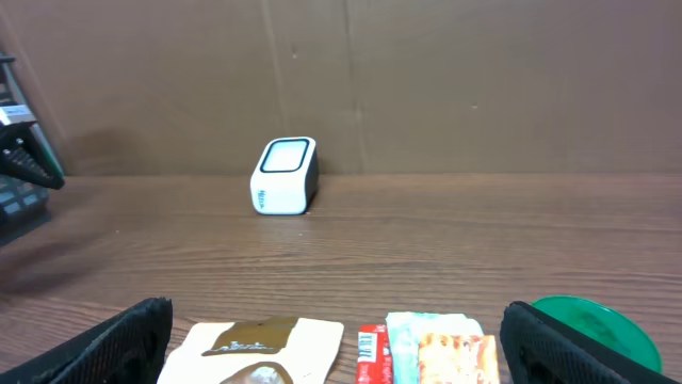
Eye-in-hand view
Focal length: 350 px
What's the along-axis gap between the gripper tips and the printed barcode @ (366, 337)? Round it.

15 centimetres.

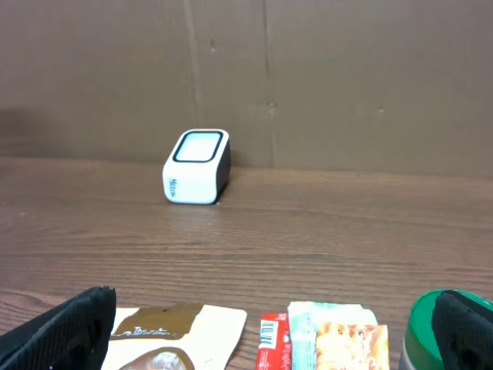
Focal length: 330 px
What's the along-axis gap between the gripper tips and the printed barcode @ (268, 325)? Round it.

15 centimetres.

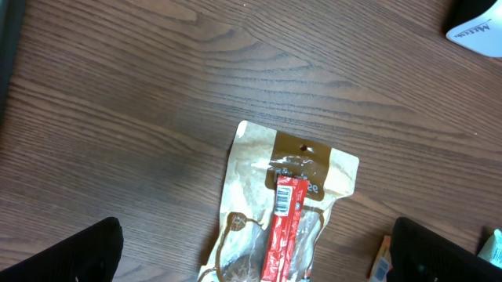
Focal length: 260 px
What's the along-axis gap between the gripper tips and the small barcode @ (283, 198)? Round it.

14 centimetres.

